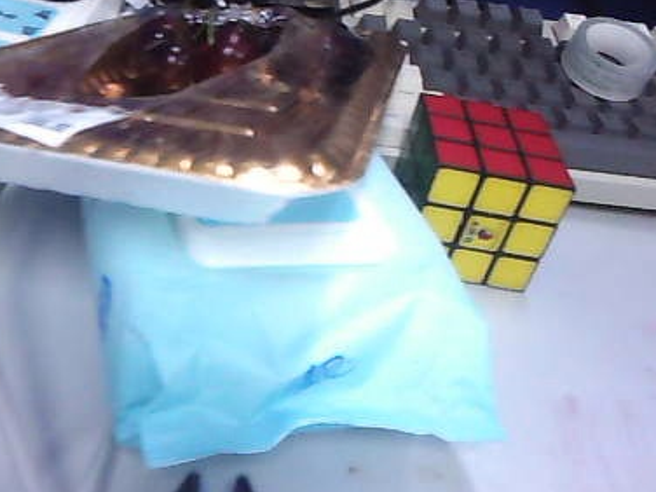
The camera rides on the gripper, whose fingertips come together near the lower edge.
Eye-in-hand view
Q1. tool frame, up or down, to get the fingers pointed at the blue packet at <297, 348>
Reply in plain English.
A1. It's down in the gripper's frame.

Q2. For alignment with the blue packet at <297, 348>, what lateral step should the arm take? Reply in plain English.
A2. My estimate is 0.9 cm right.

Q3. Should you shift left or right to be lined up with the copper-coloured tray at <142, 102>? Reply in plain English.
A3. Going by the photo, left.

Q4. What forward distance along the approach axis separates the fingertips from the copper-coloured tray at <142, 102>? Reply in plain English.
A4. Approximately 14.8 cm.

